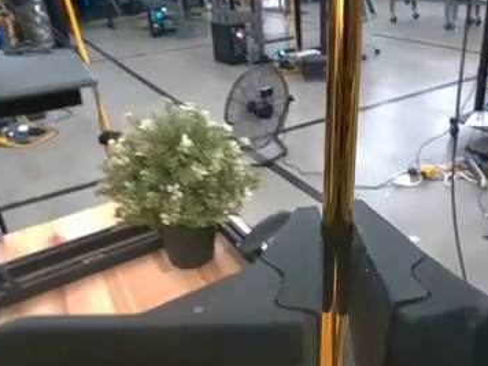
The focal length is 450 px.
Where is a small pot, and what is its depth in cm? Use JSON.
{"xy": [189, 243], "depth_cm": 59.2}
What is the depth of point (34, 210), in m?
2.396
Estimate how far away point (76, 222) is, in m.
0.725
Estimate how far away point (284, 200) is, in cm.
239.3
